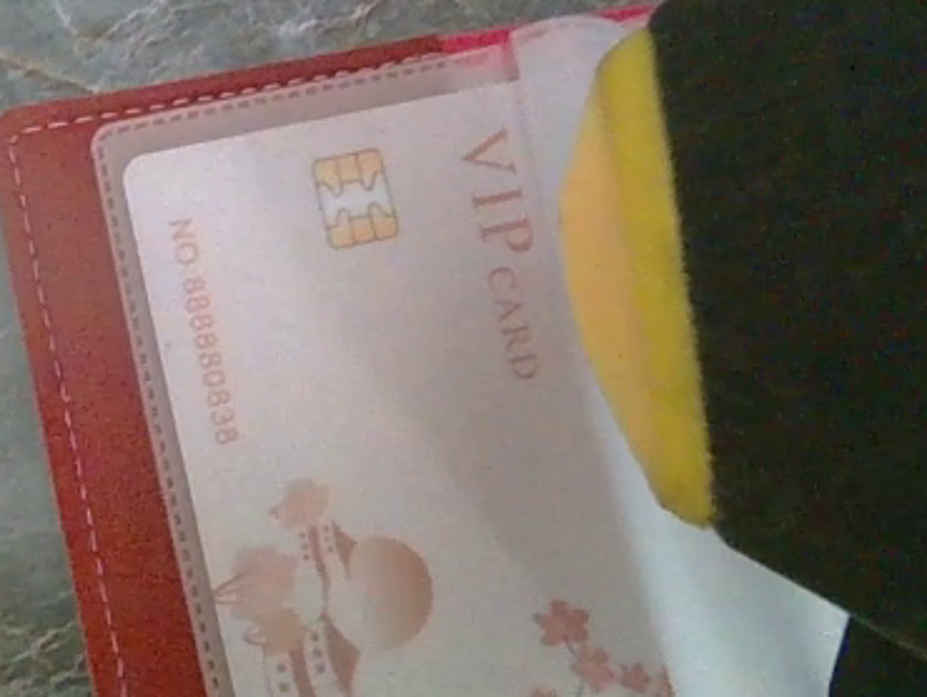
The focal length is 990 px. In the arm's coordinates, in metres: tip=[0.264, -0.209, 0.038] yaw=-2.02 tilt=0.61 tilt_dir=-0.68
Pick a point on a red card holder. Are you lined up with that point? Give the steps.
Red card holder: pixel (61, 440)
Where the gripper would land if lowered straight down: (324, 619)
Offset right in the image ≈ -0.031 m
Offset up in the image ≈ 0.021 m
Image right, in the arm's axes = (cos(yaw), sin(yaw)) = (cos(-2.02), sin(-2.02)) = (-0.434, -0.901)
Image up, in the arm's axes = (-sin(yaw), cos(yaw)) = (0.901, -0.434)
Move = offset right × image right + offset up × image up = -0.031 × (-0.434, -0.901) + 0.021 × (0.901, -0.434) = (0.032, 0.019) m
Goal = tip + move = (0.264, -0.209) + (0.032, 0.019) = (0.296, -0.190) m
Distance to move = √(0.032² + 0.019²) = 0.037 m
Lined up (within 0.02 m)? 0.037 ≥ 0.02, so no
